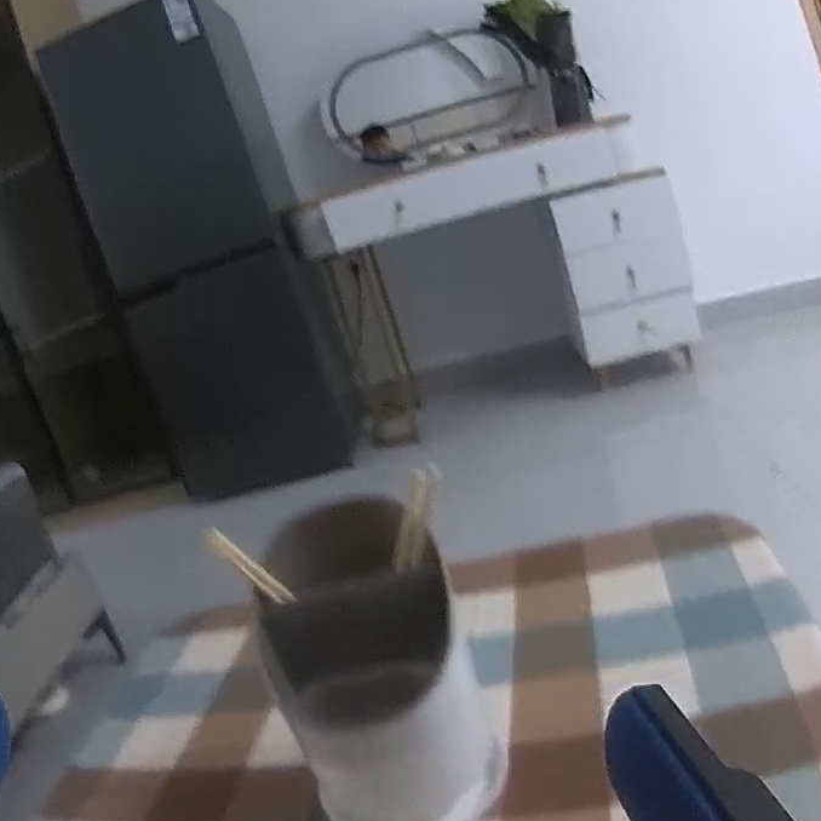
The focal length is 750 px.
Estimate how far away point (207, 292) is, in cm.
191.5
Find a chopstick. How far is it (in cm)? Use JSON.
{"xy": [228, 551], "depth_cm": 40.8}
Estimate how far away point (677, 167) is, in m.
2.054
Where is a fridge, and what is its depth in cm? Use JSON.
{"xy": [154, 91], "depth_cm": 172.3}
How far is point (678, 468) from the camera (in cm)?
143.9
